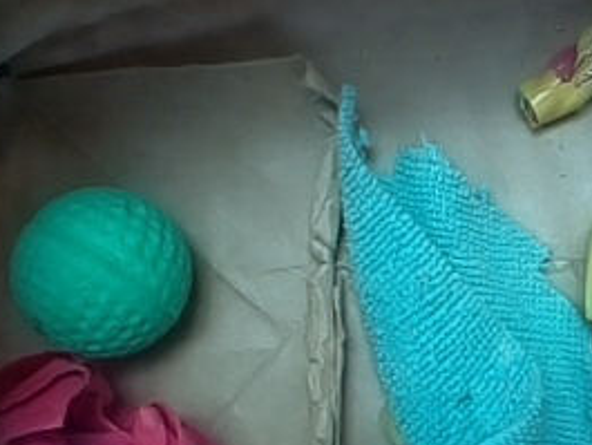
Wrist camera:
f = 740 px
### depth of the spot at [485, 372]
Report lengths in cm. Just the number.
16.9

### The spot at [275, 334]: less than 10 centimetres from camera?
No.

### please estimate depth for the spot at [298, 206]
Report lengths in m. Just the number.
0.200

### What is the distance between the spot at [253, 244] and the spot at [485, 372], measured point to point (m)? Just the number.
0.071

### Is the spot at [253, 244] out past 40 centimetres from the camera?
No.

